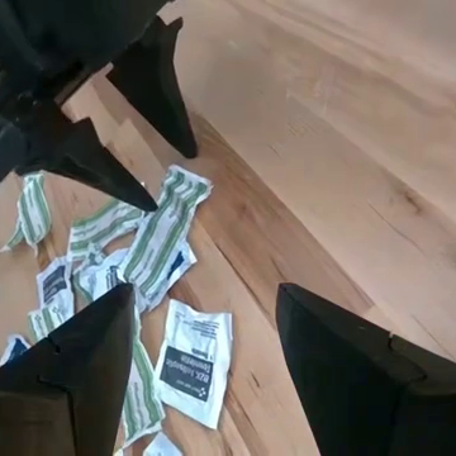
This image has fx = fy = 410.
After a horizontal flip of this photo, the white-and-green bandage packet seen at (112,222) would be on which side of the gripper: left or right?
right
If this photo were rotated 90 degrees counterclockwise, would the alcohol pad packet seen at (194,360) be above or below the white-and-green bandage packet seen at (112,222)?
above
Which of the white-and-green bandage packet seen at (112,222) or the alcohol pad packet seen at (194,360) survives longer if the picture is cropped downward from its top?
the alcohol pad packet
